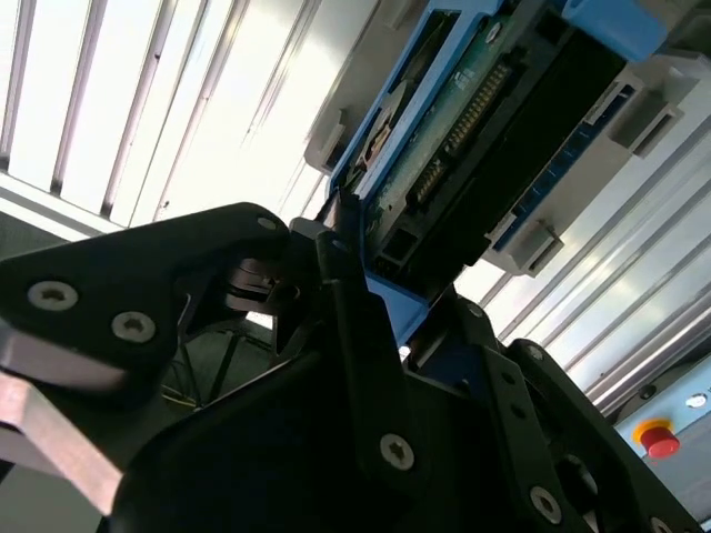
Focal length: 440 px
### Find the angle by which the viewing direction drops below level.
59 degrees

